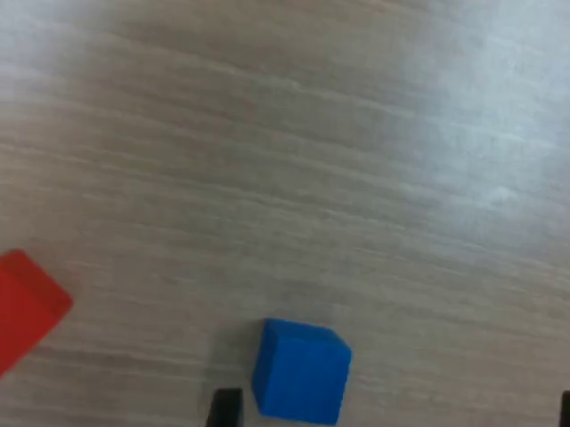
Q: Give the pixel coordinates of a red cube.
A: (22,307)
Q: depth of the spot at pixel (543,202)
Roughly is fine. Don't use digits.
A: Twenty-two centimetres
